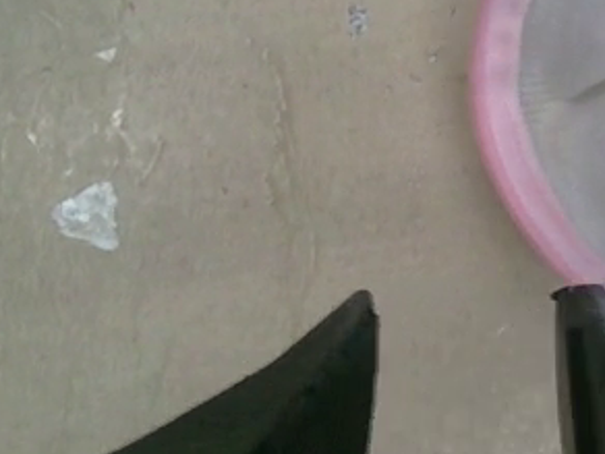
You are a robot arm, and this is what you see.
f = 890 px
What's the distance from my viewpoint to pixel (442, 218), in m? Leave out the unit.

0.242

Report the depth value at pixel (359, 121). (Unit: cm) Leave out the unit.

24.1

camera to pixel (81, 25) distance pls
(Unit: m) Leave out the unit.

0.243

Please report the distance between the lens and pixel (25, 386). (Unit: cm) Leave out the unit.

25.6

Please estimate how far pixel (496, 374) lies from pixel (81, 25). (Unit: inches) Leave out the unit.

5.6

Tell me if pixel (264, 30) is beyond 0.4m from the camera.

No.

